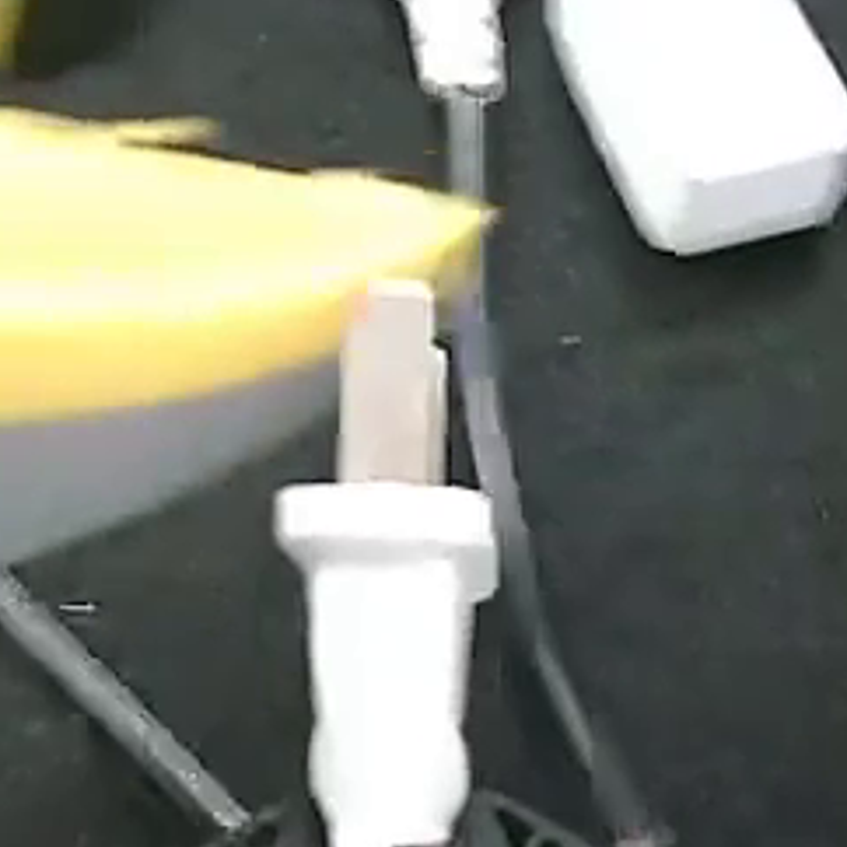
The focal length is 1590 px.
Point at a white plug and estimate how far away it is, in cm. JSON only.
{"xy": [726, 124], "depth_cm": 22.4}
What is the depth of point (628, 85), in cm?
23.4
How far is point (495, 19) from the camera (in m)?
0.245
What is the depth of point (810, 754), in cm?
21.8
